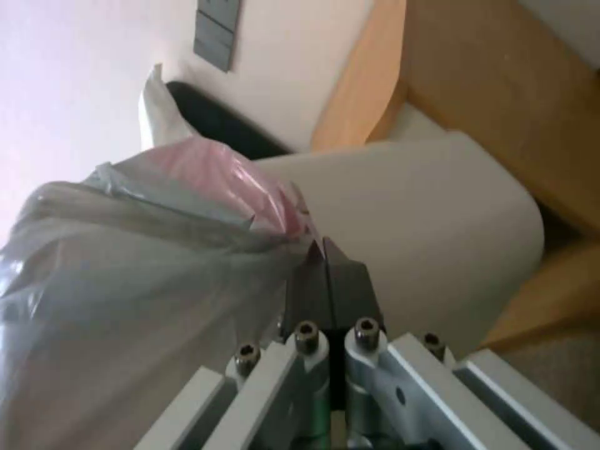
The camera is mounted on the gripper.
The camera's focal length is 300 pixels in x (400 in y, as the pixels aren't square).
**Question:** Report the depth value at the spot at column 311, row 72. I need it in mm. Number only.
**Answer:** 681

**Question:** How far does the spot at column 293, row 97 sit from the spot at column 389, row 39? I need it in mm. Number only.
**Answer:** 407

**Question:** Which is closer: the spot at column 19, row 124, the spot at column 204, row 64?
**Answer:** spot at column 204, row 64

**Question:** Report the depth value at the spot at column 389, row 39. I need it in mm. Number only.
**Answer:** 351

